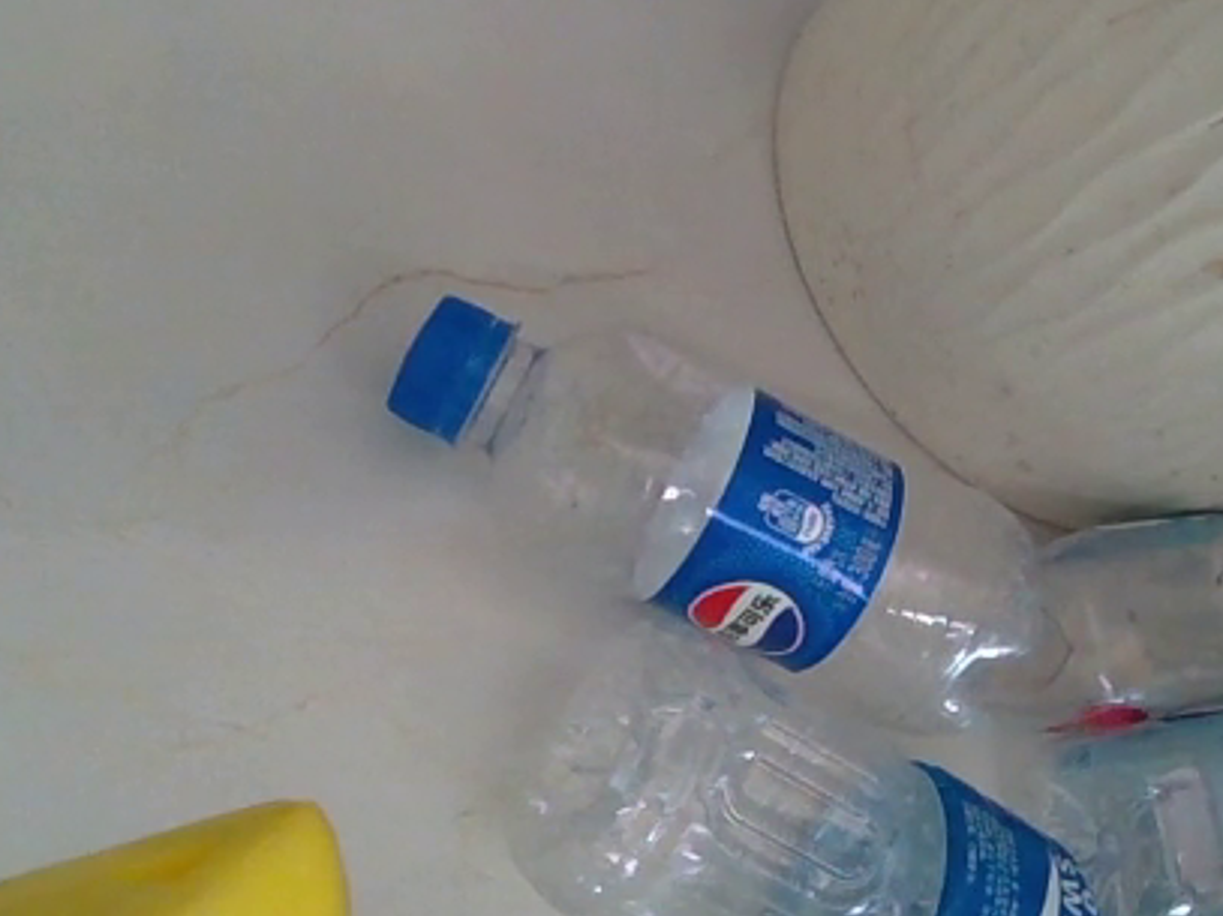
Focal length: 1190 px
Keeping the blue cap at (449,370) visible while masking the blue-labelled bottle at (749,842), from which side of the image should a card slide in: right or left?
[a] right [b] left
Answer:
[a] right
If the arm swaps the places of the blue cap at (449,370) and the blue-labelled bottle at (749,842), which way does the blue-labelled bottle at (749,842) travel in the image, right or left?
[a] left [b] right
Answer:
[a] left
